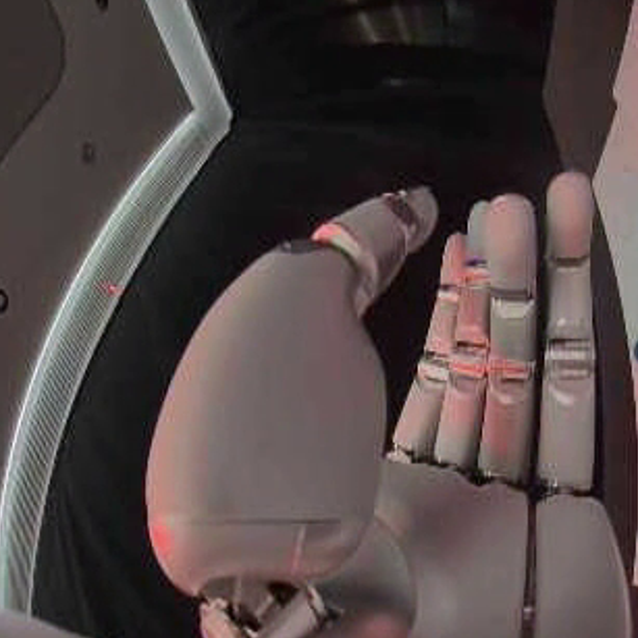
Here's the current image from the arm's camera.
Of the point at 231,252 and the point at 614,146, the shallower in depth is the point at 614,146.
Looking at the point at 179,219 and the point at 196,289, the camera sits closer to the point at 196,289.
Of the point at 202,264 and the point at 612,136, the camera is farther from the point at 202,264.
The z-distance from the camera to the point at 624,277 is 7.0 in.
Measured point to point, the point at 179,219 and the point at 614,146 are 53.2 in apart.
The segment joining the point at 231,252 and the point at 612,136 has a length of 38.6 in.
The vector from the point at 624,277 to the point at 196,289 has a length of 41.4 in.
